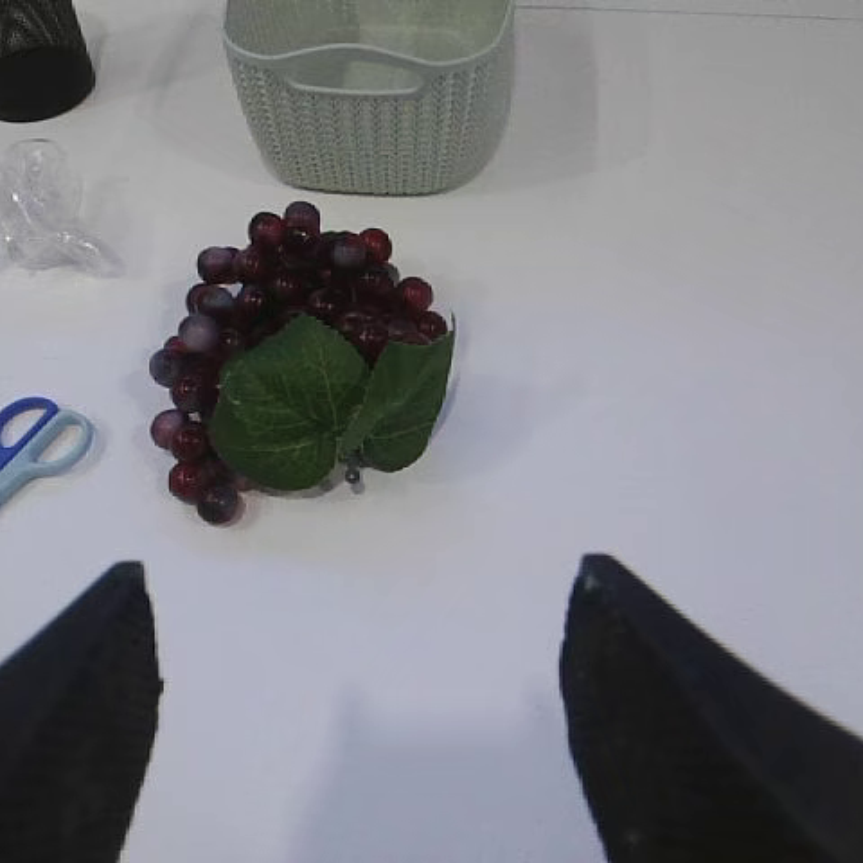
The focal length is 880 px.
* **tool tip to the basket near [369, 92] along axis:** 370 mm
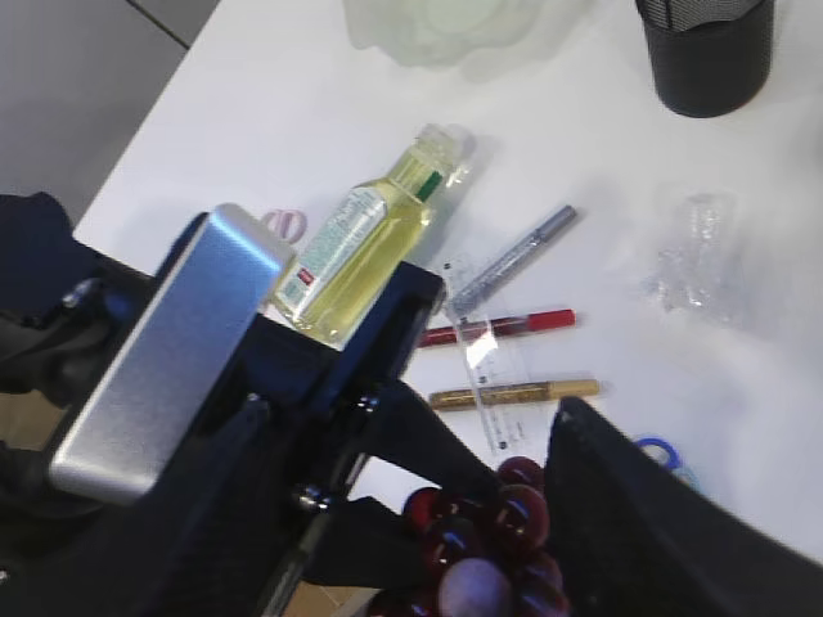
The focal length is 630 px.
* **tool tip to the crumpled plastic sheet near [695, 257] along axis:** 312 mm
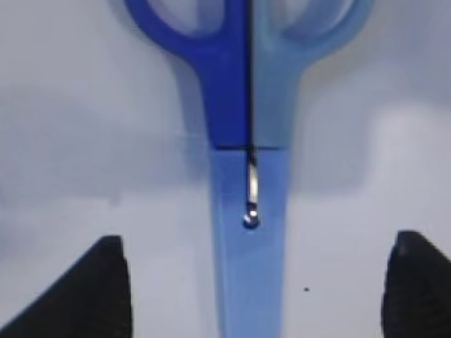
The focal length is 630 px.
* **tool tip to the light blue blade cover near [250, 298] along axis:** 25 mm
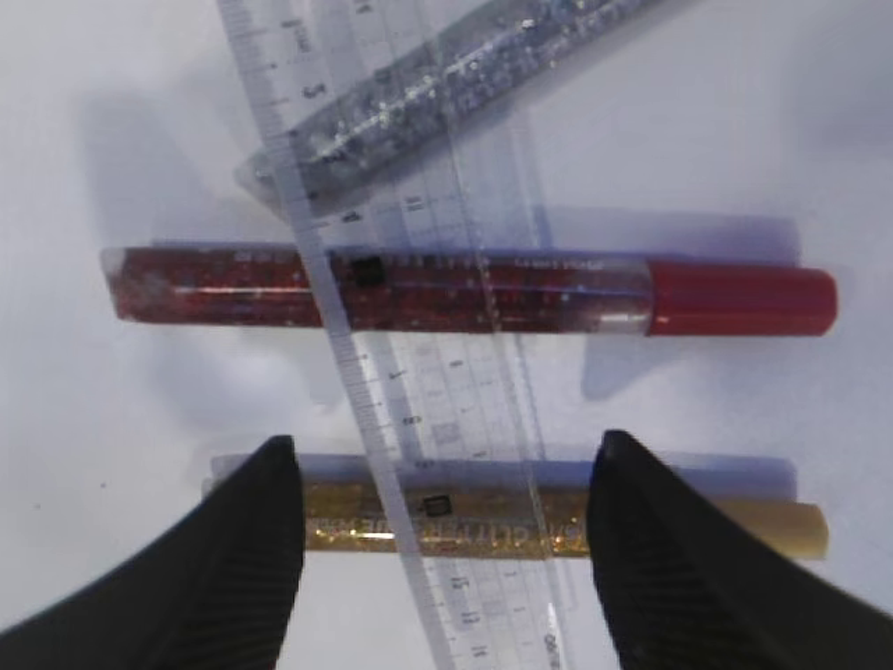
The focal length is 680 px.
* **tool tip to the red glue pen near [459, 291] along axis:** 13 mm
